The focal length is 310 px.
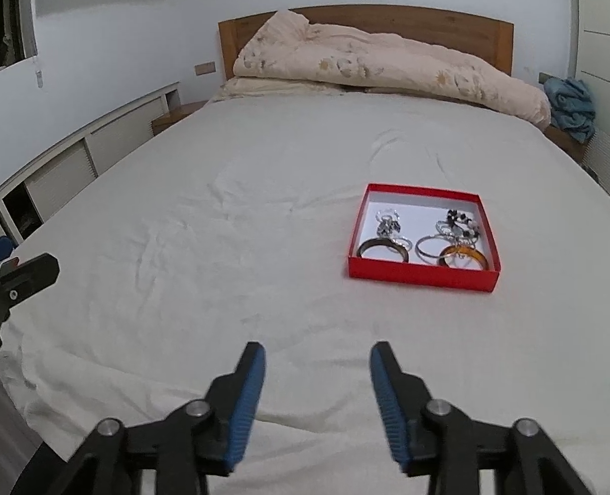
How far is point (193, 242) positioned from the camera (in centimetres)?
49.6

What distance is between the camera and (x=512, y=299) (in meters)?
0.335

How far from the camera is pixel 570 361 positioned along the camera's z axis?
0.806ft

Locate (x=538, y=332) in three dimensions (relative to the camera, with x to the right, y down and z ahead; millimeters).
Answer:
(287, 100, 288)

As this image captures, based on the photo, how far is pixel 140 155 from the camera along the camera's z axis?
0.989 metres

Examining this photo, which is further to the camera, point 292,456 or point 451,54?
point 451,54

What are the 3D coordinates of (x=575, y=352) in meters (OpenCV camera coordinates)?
(0.331, 0.123, 0.252)

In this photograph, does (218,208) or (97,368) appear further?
(218,208)

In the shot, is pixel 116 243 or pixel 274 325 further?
pixel 116 243

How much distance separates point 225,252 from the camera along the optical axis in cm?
46.6

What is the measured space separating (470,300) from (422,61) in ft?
4.271

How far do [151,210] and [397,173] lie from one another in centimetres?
53.7

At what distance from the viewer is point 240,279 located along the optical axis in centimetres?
41.6

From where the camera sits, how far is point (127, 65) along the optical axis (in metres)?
1.400

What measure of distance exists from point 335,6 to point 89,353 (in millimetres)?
1923

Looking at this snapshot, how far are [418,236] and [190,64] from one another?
2147 mm

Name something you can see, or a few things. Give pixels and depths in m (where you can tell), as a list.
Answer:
- amber bangle (467, 253)
- shallow red box (423, 275): 0.363 m
- silver bangle (433, 249)
- dark bangle (384, 250)

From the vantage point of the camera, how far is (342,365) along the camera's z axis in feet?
0.984
